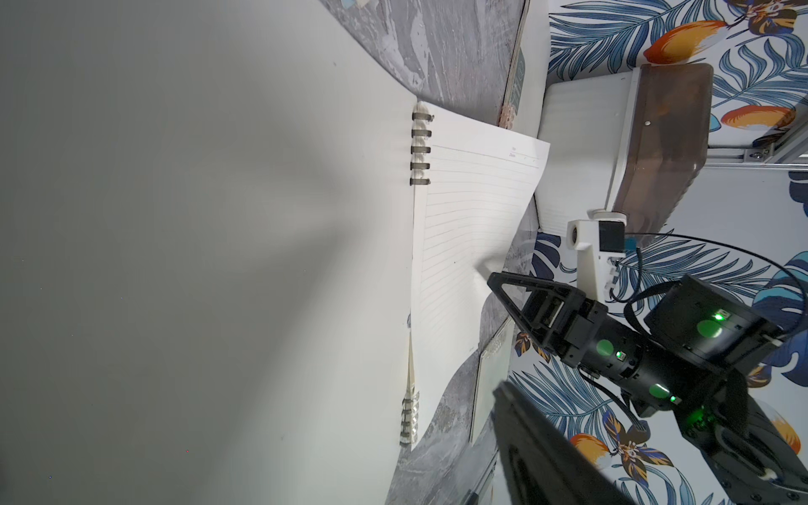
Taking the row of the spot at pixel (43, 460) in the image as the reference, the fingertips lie above it.
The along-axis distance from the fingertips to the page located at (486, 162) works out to 9.5 in.
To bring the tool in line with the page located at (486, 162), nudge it right.
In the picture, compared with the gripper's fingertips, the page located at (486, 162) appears higher.
